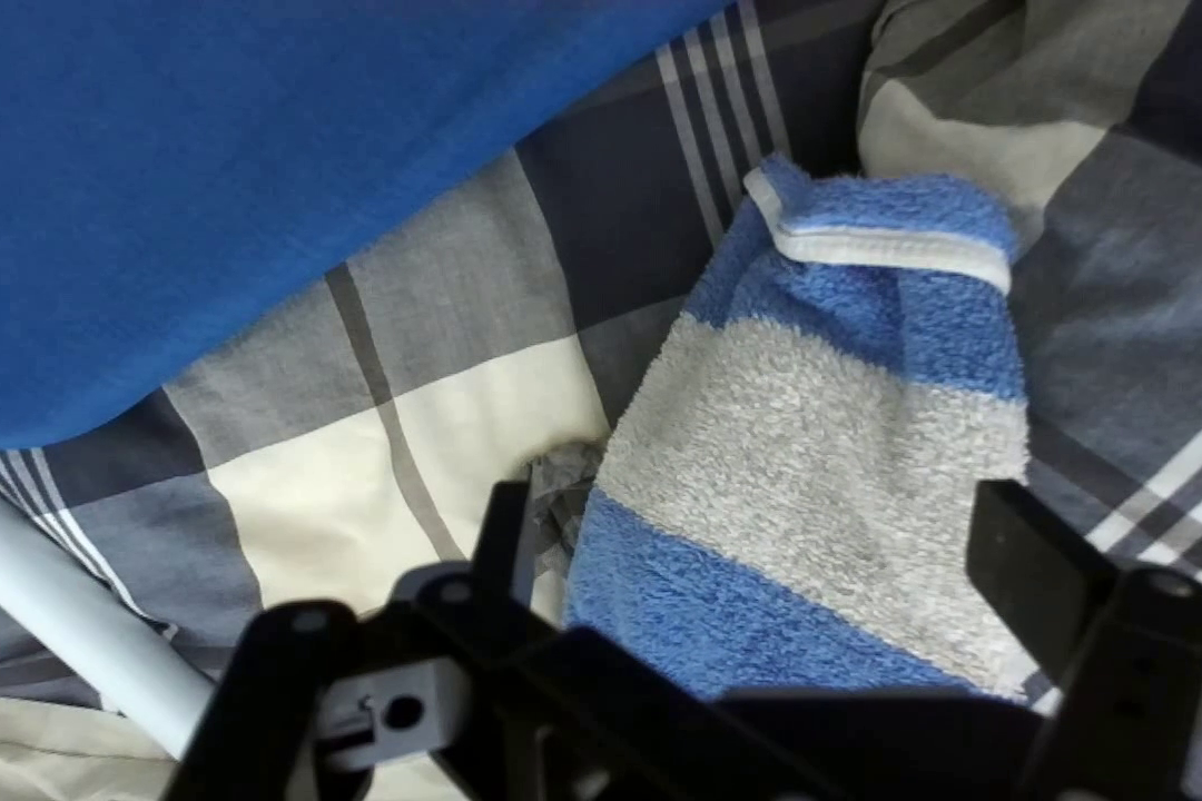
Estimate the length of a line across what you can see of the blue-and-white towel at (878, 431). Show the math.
Physical span ≈ 12.3 cm
Edge pixels: (619, 420), (1025, 438)
Apparent span = √((1025 − 619)² + (438 − 420)²) = 406 px
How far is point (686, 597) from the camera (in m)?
0.247
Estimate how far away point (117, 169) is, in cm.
25.1
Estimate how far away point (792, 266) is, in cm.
22.7
